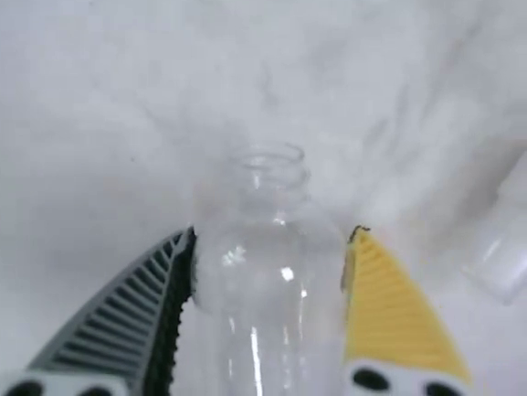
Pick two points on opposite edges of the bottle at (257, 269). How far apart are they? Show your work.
Actual size: about 4.4 cm
Edges: (193, 269), (342, 269)
Apparent size = 342 - 193 = 149 px
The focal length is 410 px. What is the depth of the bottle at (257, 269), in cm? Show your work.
Distance = focal length * actual size / apparent size = 410 * 4.4 / 149 = 12.1 cm
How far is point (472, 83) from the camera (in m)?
0.113
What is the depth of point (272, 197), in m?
0.121
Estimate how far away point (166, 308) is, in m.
0.096
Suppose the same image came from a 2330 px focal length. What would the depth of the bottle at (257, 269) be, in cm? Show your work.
Distance = focal length * actual size / apparent size = 2330 * 4.4 / 149 = 68.8 cm
